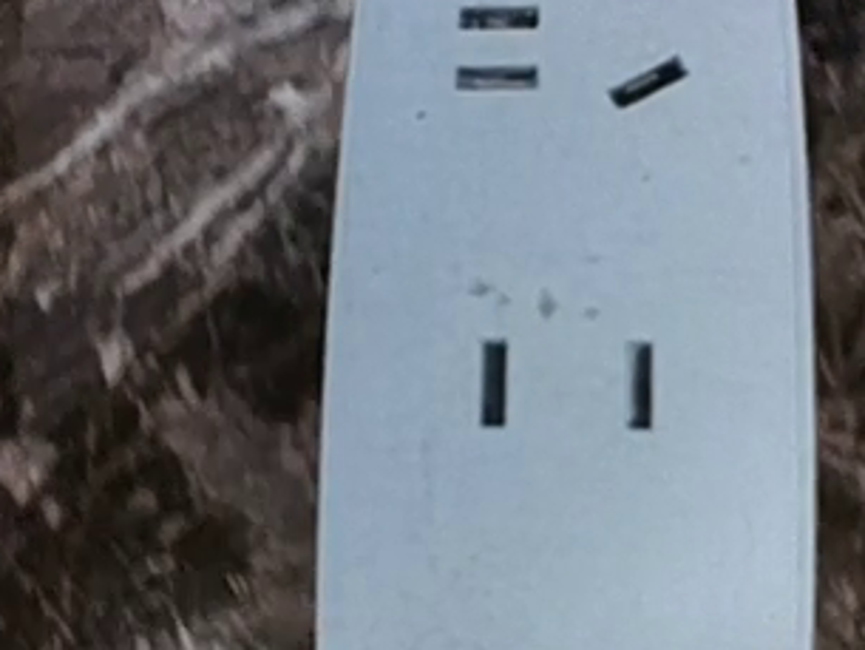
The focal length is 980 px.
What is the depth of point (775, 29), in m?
0.091
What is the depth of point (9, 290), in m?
0.117
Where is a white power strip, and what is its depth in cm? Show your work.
Location: (565, 523)
Edge pixels: (333, 298), (809, 298)
Apparent size = 809 - 333 = 476 px
Real size: about 4.3 cm
Distance from the camera = focal length * real size / apparent size = 980 * 4.3 / 476 = 8.9 cm
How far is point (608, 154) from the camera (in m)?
0.089
